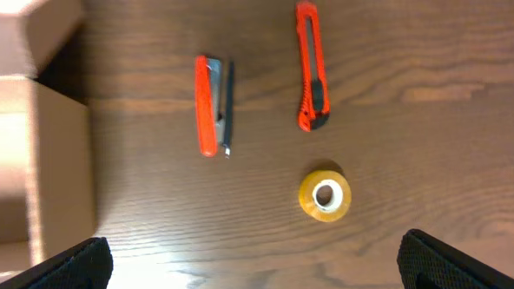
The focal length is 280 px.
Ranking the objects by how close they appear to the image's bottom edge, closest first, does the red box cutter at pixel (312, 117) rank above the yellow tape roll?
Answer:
no
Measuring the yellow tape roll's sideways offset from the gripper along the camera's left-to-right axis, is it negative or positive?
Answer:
positive
